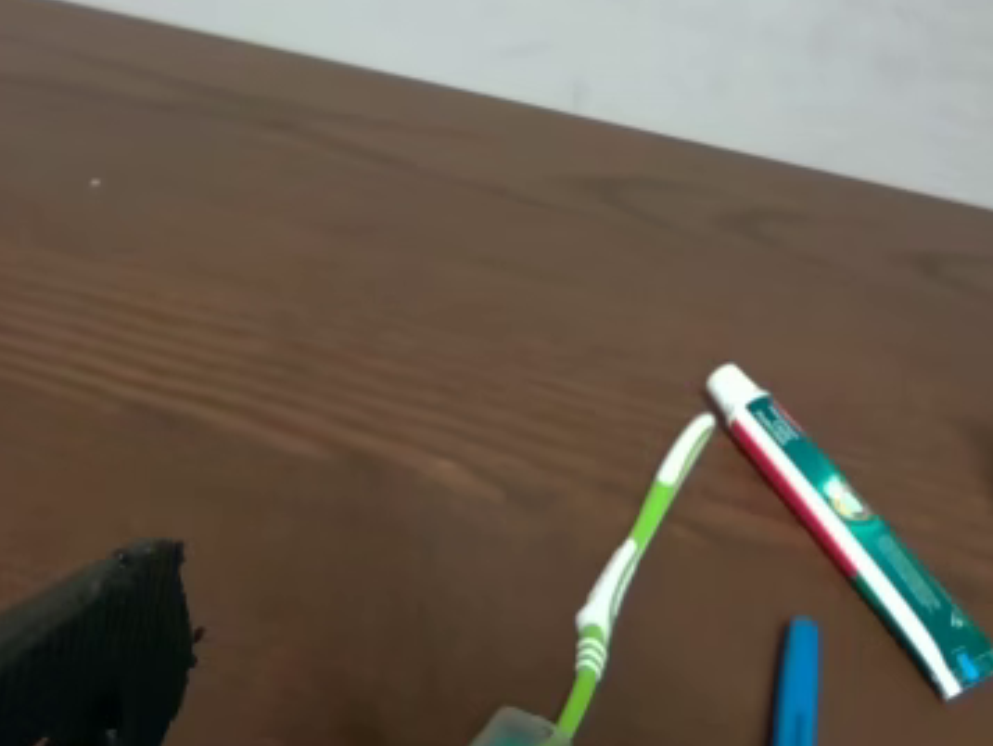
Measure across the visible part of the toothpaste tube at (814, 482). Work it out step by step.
Physical size ≈ 14.3 cm
Endpoints: (722, 369), (976, 682)
Size in the image = √((976 − 722)² + (682 − 369)²) = 403 px
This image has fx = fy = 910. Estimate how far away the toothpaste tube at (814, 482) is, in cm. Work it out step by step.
Distance from the camera = focal length × physical size / size in the image = 910 × 14.3 / 403 = 32.3 cm
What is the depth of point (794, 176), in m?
0.606
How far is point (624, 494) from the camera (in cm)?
33.3
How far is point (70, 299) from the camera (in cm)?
36.6
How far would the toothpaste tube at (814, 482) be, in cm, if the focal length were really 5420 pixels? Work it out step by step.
Distance from the camera = focal length × physical size / size in the image = 5420 × 14.3 / 403 = 192.3 cm
